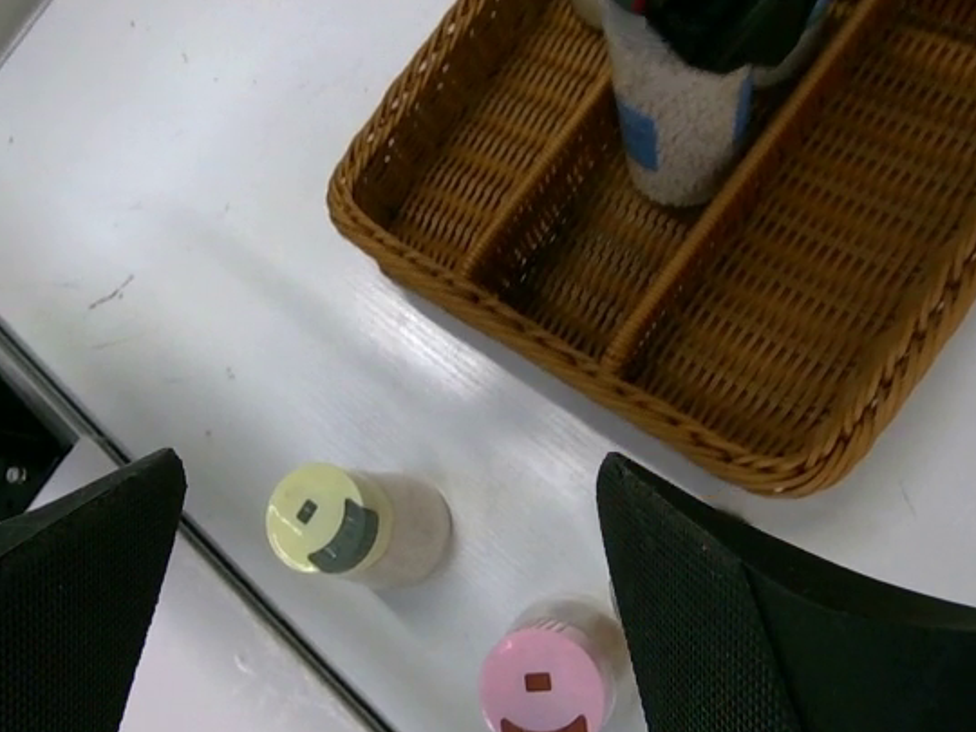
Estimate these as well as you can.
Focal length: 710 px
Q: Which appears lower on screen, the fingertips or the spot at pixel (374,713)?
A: the spot at pixel (374,713)
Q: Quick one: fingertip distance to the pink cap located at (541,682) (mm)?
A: 149mm
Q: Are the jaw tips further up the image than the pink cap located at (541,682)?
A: yes
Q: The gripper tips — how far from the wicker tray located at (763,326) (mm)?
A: 274mm
